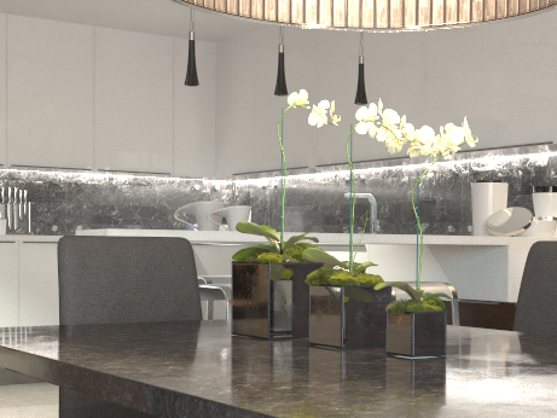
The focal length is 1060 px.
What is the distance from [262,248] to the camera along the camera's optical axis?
6.96ft

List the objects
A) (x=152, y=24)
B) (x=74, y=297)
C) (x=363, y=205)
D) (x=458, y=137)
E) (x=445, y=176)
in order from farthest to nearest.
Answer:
(x=152, y=24), (x=363, y=205), (x=445, y=176), (x=74, y=297), (x=458, y=137)

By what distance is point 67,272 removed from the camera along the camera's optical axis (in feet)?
8.98

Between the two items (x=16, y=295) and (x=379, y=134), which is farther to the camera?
(x=16, y=295)

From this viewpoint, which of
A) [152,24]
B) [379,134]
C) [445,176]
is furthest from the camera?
[152,24]

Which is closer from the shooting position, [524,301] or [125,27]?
[524,301]

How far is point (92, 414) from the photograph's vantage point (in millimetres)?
2711

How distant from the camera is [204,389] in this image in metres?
1.35

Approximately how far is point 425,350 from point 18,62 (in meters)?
6.30

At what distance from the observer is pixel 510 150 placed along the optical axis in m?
5.61

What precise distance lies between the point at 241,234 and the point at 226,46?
4.19 m

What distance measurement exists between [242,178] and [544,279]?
570 centimetres

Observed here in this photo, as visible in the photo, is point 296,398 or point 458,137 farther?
point 458,137

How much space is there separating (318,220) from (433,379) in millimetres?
6222

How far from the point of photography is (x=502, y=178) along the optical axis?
19.7ft

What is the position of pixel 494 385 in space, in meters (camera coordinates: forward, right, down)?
(1.37, 0.28, 0.23)

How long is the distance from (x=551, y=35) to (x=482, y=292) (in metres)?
1.34

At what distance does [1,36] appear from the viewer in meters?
7.54

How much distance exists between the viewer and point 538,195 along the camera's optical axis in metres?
5.45

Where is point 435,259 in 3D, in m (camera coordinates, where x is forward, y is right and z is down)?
(5.45, 0.81, 0.26)

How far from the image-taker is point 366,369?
1571 millimetres

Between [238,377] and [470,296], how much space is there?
152 inches

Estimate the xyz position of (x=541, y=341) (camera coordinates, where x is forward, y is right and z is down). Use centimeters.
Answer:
(204, 52, 26)
